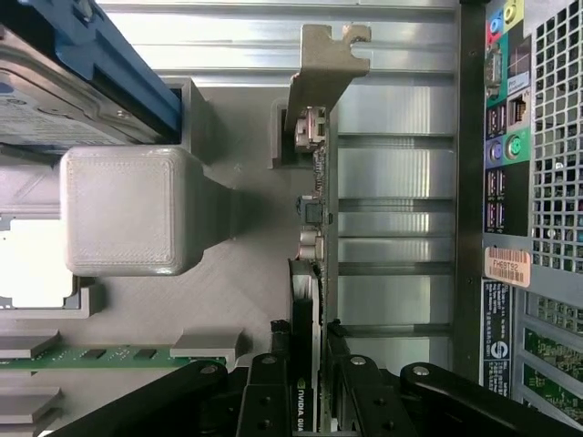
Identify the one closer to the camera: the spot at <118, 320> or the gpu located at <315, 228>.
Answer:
the gpu located at <315, 228>
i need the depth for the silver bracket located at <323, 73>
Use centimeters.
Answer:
10.5cm
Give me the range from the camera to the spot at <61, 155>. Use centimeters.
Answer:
20.8cm
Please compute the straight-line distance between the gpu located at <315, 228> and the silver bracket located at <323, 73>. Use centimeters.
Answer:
6.4cm
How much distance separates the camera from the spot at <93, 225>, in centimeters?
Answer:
7.7cm
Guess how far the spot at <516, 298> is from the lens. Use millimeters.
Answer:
209mm
